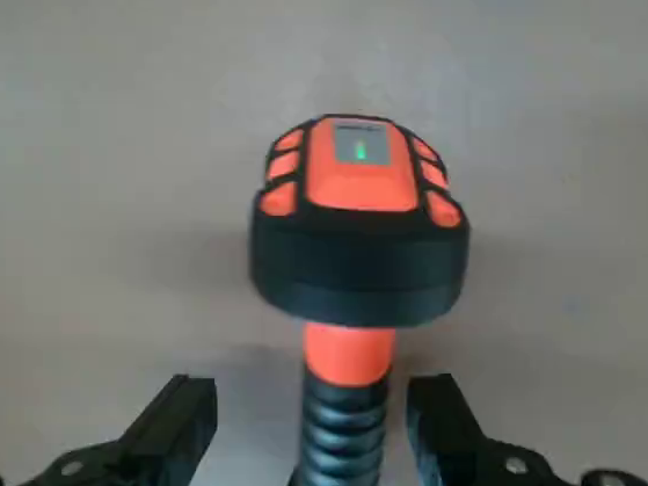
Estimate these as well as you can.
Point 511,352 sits 21 centimetres from the camera.
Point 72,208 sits 22 centimetres from the camera.
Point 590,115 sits 20 centimetres from the camera.
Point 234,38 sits 21 centimetres from the camera.
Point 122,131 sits 22 centimetres from the camera.
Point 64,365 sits 23 centimetres from the camera.
